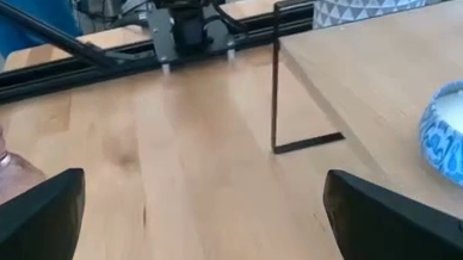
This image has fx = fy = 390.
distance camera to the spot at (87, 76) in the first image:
596 millimetres
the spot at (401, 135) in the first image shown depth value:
259 millimetres
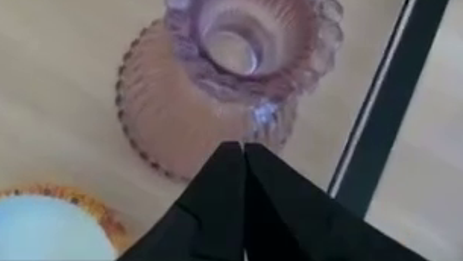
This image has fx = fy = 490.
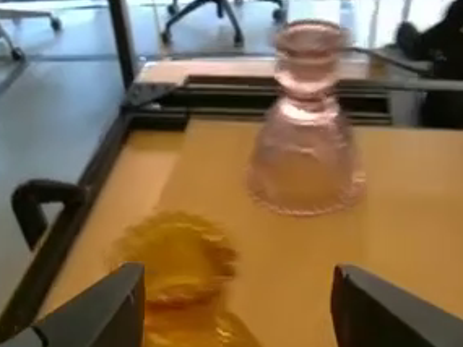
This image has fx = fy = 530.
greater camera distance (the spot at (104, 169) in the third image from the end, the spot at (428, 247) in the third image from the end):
the spot at (104, 169) in the third image from the end
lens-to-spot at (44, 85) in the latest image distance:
2556 millimetres
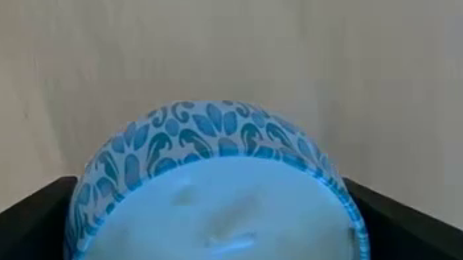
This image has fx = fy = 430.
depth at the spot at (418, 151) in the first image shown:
248 millimetres
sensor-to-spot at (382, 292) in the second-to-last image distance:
90 millimetres
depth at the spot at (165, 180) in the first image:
436 millimetres
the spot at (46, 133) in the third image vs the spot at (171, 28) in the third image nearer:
the spot at (46, 133) in the third image
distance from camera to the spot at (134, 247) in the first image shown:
372 millimetres
